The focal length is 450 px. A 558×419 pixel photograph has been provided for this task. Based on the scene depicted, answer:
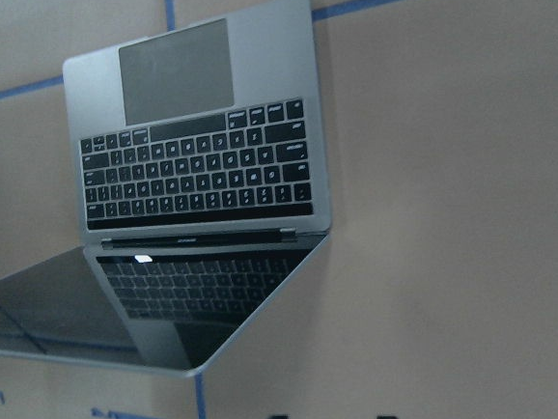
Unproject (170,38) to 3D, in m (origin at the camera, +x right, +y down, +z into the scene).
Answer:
(-0.109, -0.173, 0.451)

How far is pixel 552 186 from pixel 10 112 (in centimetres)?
60.8

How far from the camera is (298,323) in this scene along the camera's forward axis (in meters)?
0.41

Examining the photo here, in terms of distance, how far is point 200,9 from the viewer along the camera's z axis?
0.44 meters

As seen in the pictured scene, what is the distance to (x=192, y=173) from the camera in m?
0.45

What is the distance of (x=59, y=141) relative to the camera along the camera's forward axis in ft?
1.76

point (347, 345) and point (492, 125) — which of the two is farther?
point (347, 345)

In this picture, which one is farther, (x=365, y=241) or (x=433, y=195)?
(x=365, y=241)

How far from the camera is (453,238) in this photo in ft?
1.15

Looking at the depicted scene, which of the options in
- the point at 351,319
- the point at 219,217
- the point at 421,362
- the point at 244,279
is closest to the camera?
the point at 244,279

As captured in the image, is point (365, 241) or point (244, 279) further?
point (365, 241)

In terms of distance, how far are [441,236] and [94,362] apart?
262 millimetres

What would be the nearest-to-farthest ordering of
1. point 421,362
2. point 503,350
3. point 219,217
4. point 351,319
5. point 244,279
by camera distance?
point 244,279, point 503,350, point 421,362, point 351,319, point 219,217

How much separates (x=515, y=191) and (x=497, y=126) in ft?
0.17

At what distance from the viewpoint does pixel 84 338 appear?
267 millimetres

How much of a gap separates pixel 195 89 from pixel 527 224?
0.32 meters

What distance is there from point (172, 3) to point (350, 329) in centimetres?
36.7

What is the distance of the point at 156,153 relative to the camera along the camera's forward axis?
464 mm

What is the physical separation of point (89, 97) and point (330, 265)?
1.078ft

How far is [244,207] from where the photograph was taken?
0.42m

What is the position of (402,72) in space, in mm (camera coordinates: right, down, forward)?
(101, -112, 361)

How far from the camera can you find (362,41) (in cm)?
37.4

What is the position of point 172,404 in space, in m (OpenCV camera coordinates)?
(-0.113, 0.207, 0.482)
